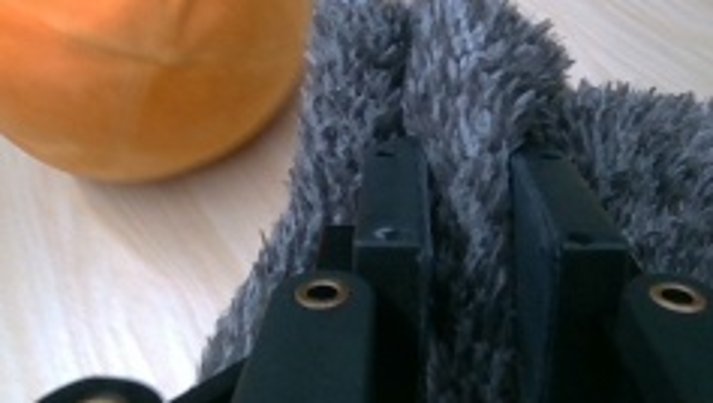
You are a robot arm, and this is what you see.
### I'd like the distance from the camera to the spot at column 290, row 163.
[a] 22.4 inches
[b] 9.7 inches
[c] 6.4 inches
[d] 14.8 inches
b

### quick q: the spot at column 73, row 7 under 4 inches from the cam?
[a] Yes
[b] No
b

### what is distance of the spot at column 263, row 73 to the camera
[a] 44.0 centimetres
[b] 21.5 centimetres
b

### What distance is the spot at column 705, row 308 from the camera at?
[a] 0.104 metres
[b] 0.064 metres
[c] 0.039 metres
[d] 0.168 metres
b

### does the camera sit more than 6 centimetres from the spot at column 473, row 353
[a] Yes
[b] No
a

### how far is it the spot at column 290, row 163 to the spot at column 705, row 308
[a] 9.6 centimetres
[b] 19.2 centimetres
b

